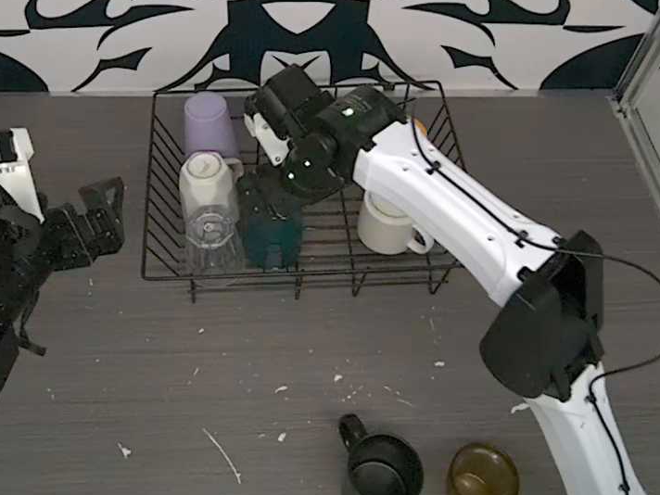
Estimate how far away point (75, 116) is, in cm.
125.3
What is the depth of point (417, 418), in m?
0.874
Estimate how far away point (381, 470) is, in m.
0.830
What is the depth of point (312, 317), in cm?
96.9
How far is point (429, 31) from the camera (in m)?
1.183
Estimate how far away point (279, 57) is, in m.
1.222
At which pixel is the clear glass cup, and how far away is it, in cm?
(212, 248), 92.2 cm
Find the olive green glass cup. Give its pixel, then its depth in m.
(484, 480), 0.820 m
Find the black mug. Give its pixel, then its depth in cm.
(386, 471), 83.1 cm
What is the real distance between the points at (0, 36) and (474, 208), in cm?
88.6
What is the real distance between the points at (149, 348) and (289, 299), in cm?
20.0
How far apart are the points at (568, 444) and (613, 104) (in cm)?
81.8
